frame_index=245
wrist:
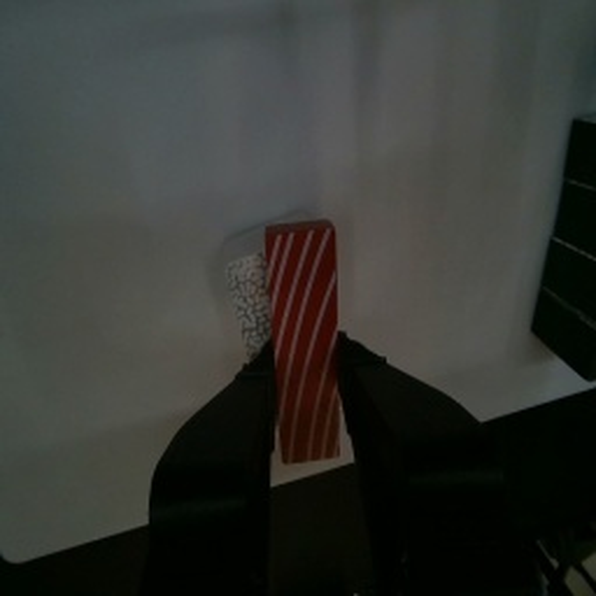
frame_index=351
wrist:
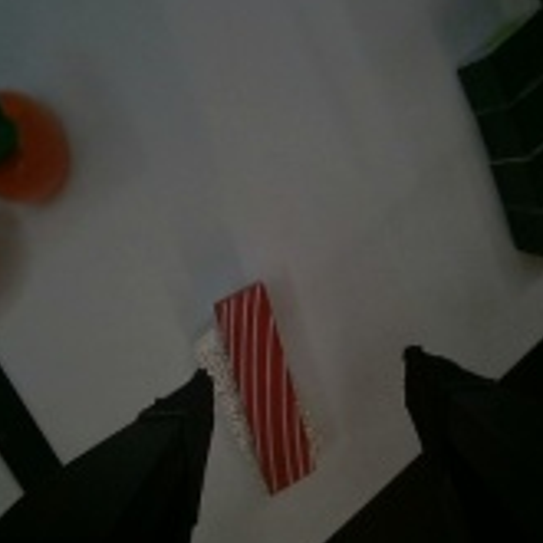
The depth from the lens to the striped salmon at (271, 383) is 0.23 meters.
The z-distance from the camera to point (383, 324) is 0.26 meters.
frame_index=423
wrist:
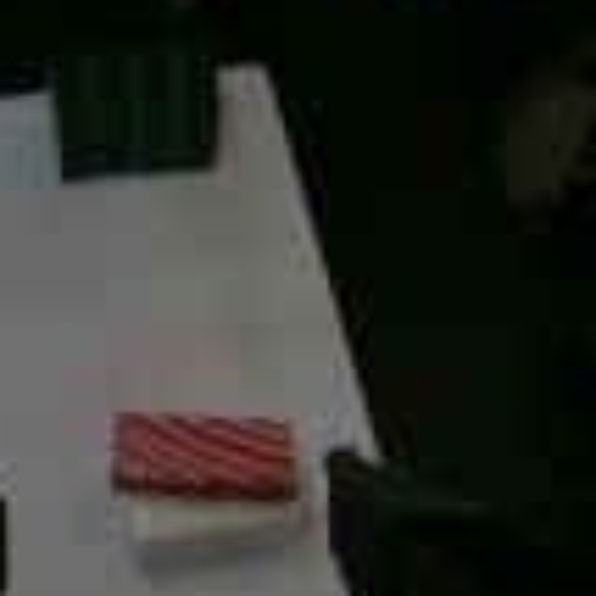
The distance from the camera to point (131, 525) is 0.36 meters.
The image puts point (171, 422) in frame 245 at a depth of 0.17 meters.
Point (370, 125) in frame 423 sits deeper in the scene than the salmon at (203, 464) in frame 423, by 0.14 meters.
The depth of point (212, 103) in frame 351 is 0.24 meters.
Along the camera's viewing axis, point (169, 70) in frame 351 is 0.24 meters out.
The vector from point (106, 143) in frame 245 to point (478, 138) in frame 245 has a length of 0.14 meters.
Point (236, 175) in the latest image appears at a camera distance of 0.46 meters.
